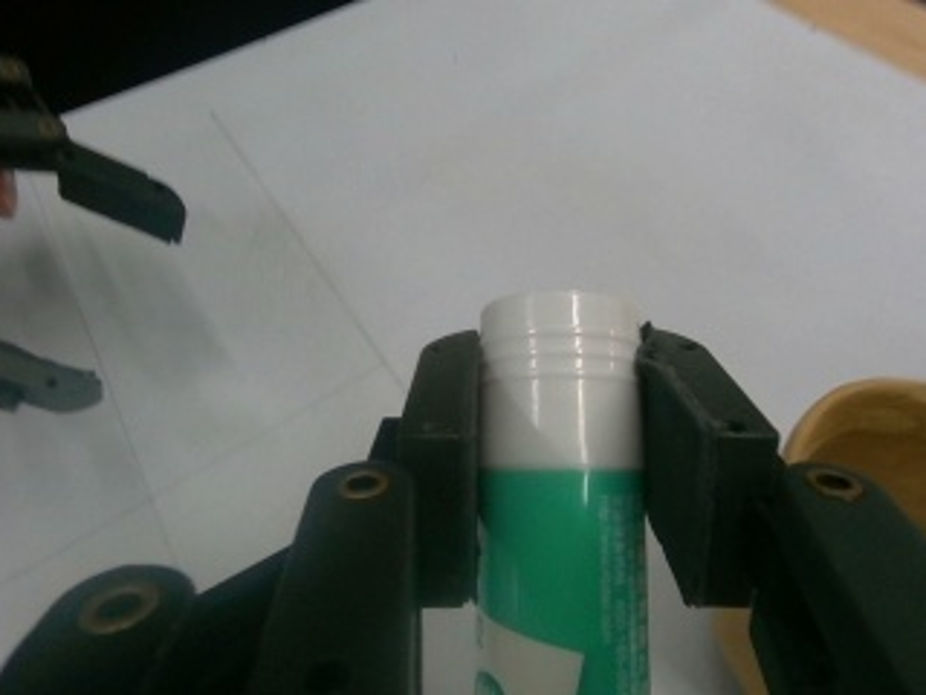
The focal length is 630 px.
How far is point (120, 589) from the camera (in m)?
0.06
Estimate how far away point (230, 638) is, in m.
0.06
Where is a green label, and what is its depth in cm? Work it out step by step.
Pixel: (559, 571)
Endpoints: (564, 470), (564, 647)
Size in the image = 647 − 470 = 177 px
Real size ≈ 2.2 cm
Depth = focal length × real size / size in the image = 630 × 2.2 / 177 = 7.8 cm
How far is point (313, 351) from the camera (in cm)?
24.3
